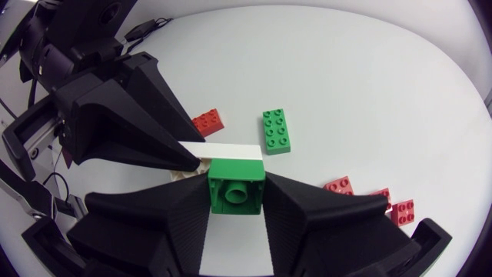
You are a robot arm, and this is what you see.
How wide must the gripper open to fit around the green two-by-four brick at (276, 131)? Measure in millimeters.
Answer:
31mm
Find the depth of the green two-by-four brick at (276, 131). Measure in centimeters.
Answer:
23.6cm
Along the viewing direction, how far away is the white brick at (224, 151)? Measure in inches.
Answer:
4.7in
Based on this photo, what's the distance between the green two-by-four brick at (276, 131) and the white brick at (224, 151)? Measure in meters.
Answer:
0.133m
